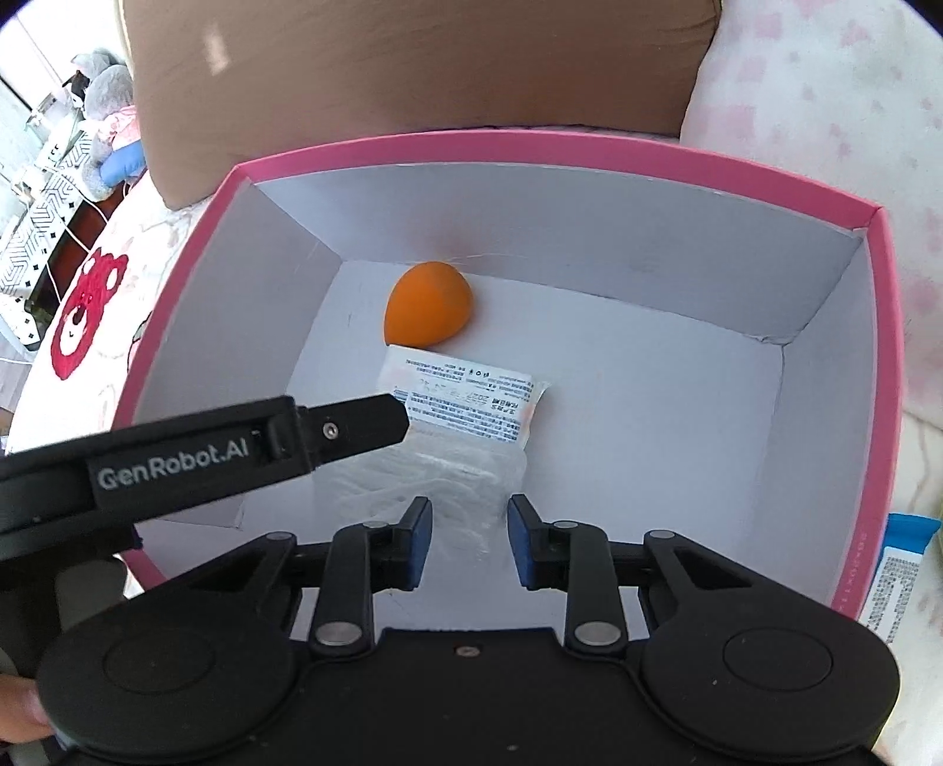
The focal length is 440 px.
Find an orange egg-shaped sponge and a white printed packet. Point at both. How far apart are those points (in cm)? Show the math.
Orange egg-shaped sponge: pixel (429, 305), depth ≈ 20.1 cm
White printed packet: pixel (466, 401), depth ≈ 18.6 cm
Offset in the image plane ≈ 4.8 cm
Depth offset = 20.1 - 18.6 = 1.5 cm
Distance = √(offset in the image plane² + depth offset²) = √(4.8² + 1.5²) = 5.0 cm
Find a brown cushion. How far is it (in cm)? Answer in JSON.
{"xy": [413, 65], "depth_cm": 19.8}
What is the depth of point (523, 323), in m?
0.209
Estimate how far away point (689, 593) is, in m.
0.062
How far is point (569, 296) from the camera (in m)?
0.205
